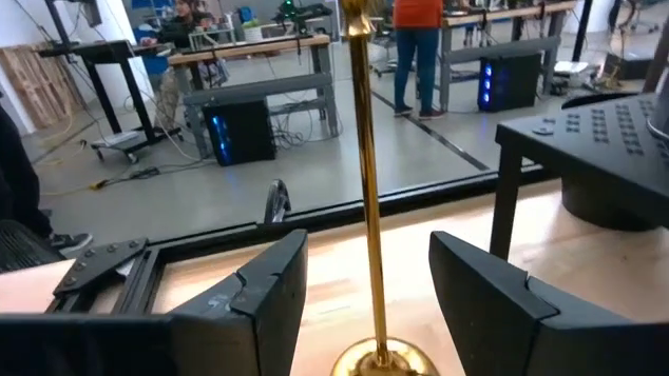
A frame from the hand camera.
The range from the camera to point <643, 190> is 13 cm.
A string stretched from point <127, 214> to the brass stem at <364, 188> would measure 258 cm.
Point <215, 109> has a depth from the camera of 261 cm.
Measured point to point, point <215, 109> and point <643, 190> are 275 cm apart.
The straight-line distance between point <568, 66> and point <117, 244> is 434 cm.
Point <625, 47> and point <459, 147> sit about 256 cm from each other.
